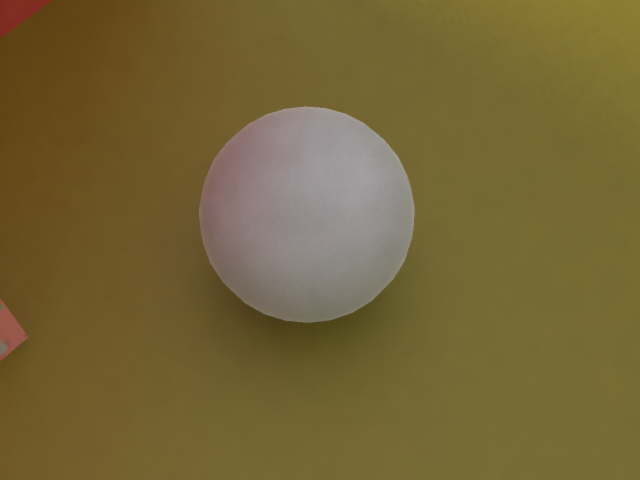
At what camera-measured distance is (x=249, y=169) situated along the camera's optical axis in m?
0.28

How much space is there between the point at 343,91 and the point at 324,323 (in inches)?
3.79

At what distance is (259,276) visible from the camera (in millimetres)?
277

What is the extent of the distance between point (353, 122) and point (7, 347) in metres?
0.14

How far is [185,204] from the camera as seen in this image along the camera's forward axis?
13.48 inches

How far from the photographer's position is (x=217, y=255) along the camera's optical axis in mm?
286

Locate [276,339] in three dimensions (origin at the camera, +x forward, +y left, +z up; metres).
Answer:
(0.319, 0.015, -0.033)

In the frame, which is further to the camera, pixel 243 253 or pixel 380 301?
pixel 380 301

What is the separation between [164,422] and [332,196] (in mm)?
96

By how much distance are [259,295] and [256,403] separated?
0.148ft

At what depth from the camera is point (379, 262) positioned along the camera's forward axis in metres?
0.28

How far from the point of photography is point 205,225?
0.944 ft

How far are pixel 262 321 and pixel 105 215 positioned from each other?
0.07 meters

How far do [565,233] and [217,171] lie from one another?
0.13 meters

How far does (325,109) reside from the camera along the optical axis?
294 millimetres

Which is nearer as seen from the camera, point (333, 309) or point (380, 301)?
point (333, 309)

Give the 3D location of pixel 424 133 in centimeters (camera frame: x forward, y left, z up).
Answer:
(35.7, -3.9, 4.0)

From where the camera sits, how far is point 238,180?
0.905 feet

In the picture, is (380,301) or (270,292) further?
(380,301)

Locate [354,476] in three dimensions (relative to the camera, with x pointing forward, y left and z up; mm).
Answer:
(299, -11, -74)

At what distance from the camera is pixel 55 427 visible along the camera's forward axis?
30.5cm
